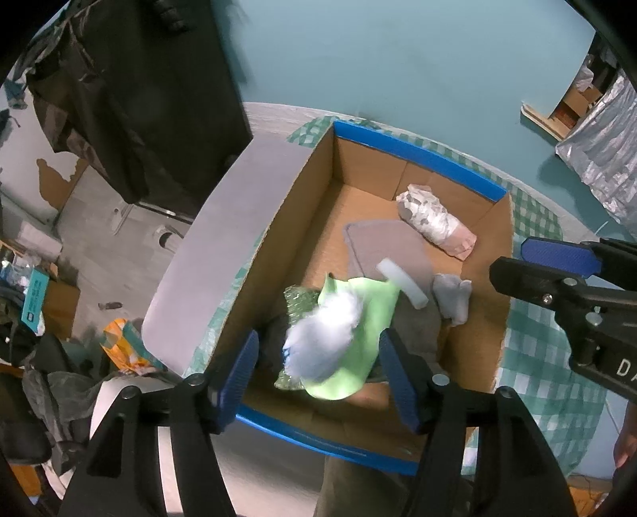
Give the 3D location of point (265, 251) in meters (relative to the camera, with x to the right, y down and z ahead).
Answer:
(-0.045, -0.014, 0.209)

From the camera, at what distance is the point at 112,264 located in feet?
3.602

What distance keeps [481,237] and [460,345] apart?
0.142 metres

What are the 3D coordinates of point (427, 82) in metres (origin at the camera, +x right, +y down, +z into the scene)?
(0.344, -0.574, 0.536)

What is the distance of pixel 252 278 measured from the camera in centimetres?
20.1

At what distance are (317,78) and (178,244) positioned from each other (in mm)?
1014

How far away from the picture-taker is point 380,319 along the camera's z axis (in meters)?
0.241

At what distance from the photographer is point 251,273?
0.195m

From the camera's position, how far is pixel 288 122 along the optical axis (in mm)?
911

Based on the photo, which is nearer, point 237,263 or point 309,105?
point 237,263

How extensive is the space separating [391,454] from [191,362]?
0.256m

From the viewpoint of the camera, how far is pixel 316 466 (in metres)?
0.613

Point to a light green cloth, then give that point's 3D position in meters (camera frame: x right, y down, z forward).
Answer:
(358, 358), at (0.041, 0.090, 0.229)

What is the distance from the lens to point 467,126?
2.030 ft

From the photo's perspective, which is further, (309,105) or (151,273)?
(151,273)

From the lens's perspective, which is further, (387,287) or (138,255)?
(138,255)

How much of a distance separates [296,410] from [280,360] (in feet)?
0.187

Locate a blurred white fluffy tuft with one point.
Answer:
(322, 330)

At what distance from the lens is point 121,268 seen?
1.092 m
